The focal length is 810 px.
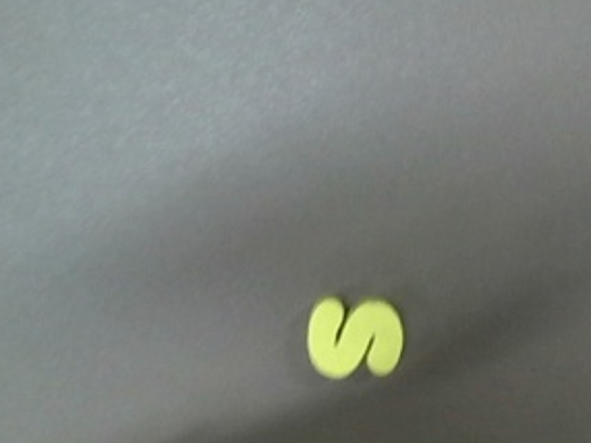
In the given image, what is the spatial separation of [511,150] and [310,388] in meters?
0.082

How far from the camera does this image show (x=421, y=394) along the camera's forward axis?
0.699 ft

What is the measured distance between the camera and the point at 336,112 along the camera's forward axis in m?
0.207

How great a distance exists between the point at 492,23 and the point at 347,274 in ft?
0.247

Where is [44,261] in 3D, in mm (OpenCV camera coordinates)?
(-62, 10, 209)

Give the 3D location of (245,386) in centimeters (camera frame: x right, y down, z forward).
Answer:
(-1.3, 4.3, 21.3)

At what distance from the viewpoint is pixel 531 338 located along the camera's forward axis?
0.212 meters

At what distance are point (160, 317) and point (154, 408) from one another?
24 millimetres

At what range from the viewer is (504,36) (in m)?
0.205

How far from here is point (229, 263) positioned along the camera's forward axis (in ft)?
0.688

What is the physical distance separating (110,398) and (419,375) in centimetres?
8.1

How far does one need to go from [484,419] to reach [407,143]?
0.078 m

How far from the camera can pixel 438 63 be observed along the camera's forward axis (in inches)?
8.09

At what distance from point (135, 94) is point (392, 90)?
6.5 centimetres

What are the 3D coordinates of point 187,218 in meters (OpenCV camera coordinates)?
(-0.027, -0.001, 0.209)

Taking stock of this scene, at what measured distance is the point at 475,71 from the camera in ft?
0.675

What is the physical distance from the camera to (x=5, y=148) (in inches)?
8.15

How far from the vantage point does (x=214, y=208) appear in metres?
0.208
